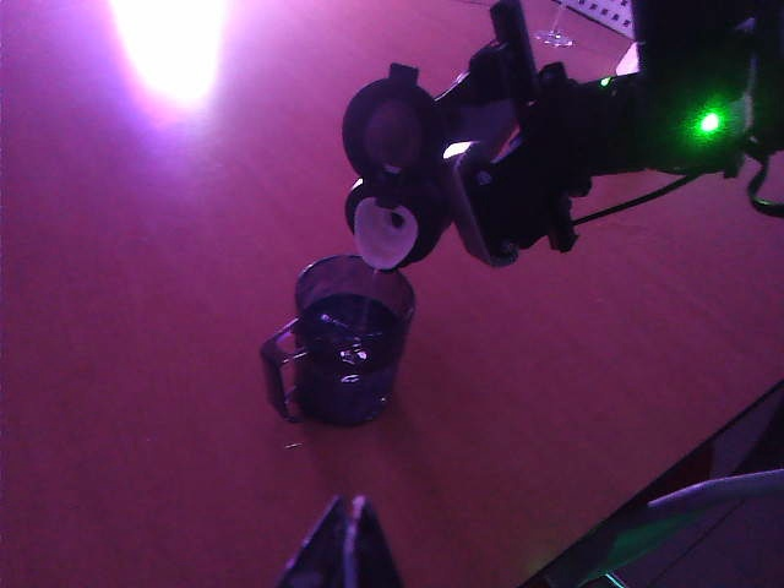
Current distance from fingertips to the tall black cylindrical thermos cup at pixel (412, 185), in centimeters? 24.8 centimeters
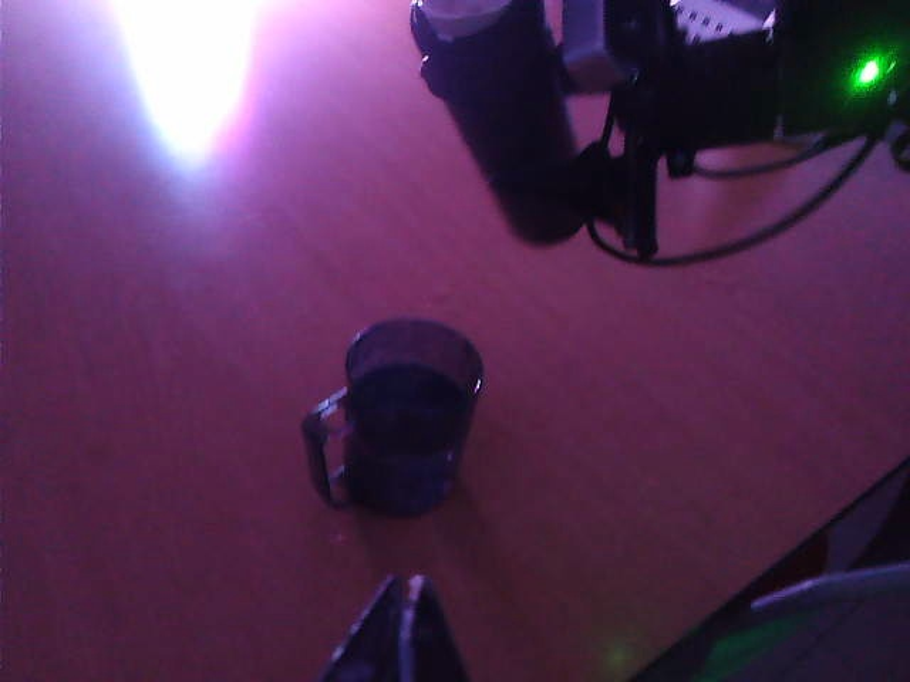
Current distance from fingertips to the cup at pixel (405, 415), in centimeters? 24.8 centimeters
